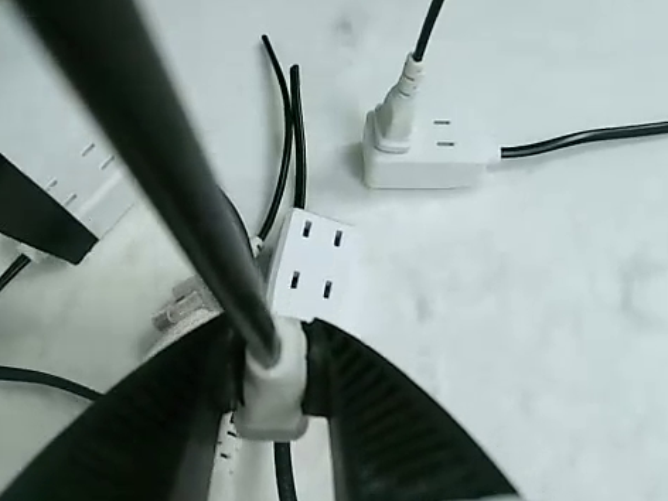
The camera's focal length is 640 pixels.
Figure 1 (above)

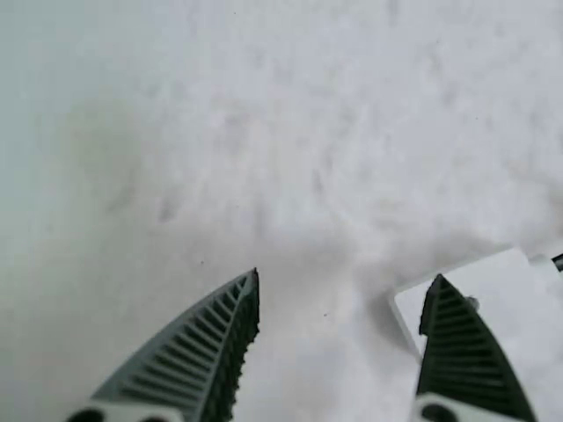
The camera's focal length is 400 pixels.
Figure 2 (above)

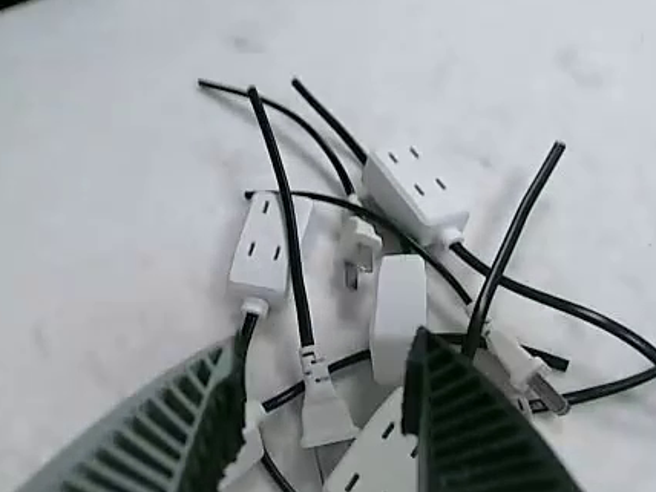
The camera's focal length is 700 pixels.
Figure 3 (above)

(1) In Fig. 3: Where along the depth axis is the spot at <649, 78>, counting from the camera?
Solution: About 332 mm
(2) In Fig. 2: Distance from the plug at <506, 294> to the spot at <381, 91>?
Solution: About 85 mm
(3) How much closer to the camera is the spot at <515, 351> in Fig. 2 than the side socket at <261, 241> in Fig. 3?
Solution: 162 mm
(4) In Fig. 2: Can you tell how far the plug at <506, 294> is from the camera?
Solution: About 133 mm
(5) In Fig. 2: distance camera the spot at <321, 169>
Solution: About 155 mm
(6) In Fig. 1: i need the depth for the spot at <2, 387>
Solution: About 228 mm
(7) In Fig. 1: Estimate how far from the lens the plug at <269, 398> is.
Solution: About 123 mm
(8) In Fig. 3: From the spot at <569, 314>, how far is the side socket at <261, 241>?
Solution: About 124 mm
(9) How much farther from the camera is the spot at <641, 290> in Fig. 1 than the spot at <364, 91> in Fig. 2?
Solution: 95 mm
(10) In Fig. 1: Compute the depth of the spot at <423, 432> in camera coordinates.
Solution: About 98 mm
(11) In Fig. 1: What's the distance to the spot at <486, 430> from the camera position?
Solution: About 222 mm
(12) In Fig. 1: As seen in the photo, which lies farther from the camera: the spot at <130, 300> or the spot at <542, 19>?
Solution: The spot at <542, 19>
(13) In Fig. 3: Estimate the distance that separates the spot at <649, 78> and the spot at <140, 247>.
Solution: About 243 mm
